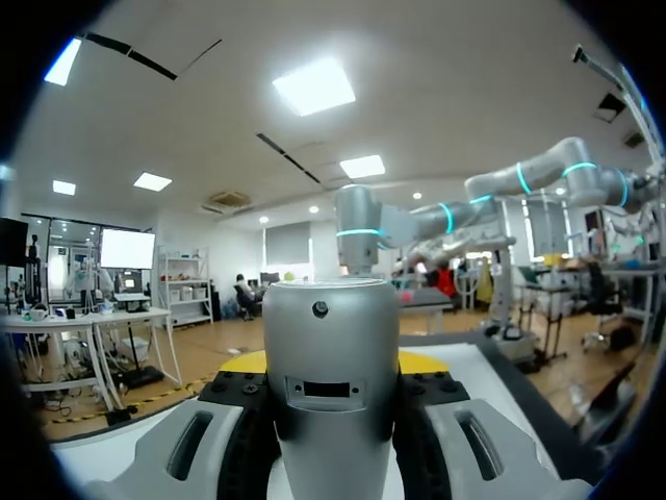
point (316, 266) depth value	17ft
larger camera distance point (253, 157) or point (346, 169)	point (346, 169)
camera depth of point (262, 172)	10ft
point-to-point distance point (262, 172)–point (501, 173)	11ft
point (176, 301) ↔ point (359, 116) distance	15ft
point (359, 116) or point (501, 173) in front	point (501, 173)
